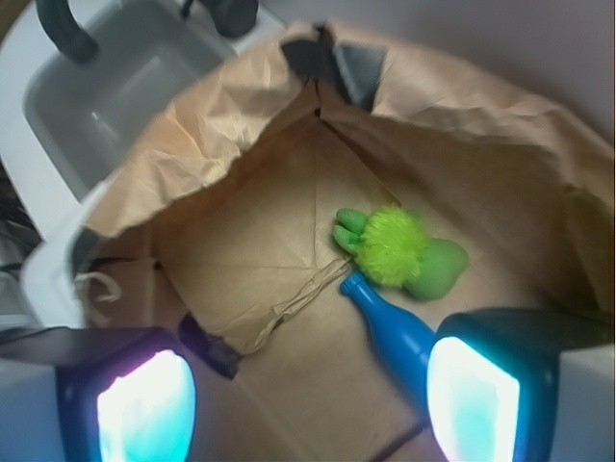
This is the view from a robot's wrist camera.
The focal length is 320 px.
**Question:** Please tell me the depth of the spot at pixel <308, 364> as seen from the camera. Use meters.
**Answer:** 0.199 m.

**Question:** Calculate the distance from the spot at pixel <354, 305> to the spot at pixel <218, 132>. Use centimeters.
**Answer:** 13.5 cm.

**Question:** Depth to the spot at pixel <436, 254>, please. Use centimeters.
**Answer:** 17.4 cm.

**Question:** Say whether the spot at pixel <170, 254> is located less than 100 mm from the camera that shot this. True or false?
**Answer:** False.

